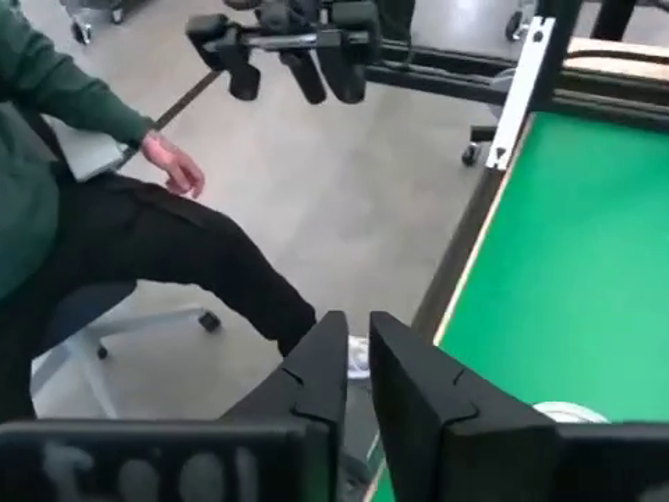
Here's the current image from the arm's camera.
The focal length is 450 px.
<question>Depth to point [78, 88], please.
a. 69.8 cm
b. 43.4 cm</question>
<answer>a</answer>
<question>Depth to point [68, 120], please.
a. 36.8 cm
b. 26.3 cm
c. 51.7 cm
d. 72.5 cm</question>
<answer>d</answer>
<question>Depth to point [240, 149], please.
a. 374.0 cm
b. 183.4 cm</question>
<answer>b</answer>
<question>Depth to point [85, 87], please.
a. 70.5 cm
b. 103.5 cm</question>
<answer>a</answer>
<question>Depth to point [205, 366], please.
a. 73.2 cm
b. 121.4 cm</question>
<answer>b</answer>
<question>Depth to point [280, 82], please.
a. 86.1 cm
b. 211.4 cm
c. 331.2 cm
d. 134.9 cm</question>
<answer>b</answer>
